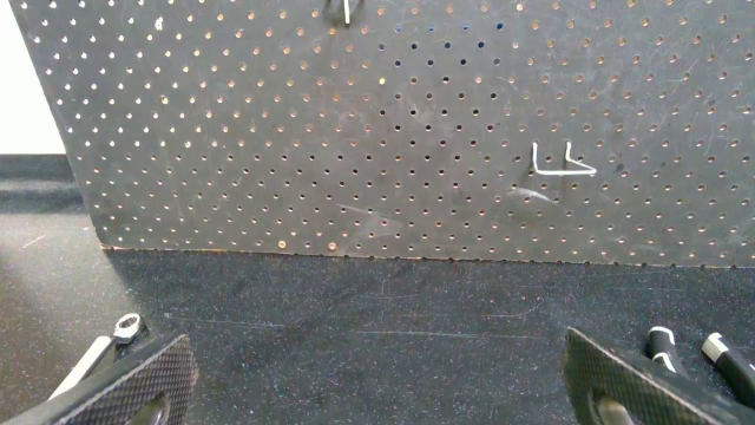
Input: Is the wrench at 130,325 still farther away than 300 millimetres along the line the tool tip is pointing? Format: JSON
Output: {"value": false}
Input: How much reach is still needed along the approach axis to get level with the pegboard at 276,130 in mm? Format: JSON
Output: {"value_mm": 262}
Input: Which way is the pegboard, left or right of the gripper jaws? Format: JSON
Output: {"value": "left"}
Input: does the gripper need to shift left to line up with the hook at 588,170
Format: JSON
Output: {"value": false}
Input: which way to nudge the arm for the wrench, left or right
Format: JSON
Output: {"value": "left"}
